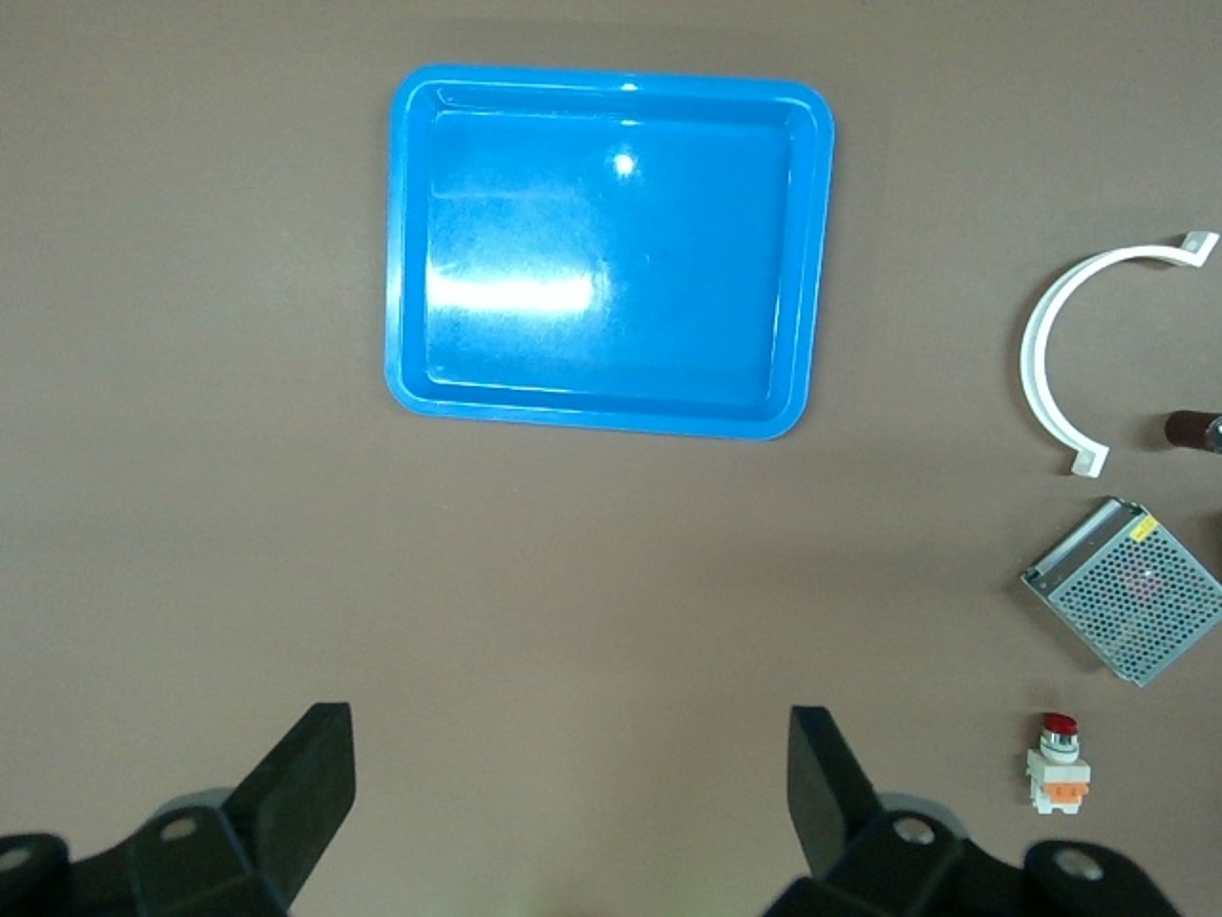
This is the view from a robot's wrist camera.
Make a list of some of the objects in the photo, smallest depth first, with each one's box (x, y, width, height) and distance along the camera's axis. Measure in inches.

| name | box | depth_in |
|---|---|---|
| metal power supply | [1022, 497, 200, 189] | 22.5 |
| white curved plastic handle | [1020, 231, 198, 247] | 22.6 |
| blue plastic tray | [386, 65, 448, 374] | 23.2 |

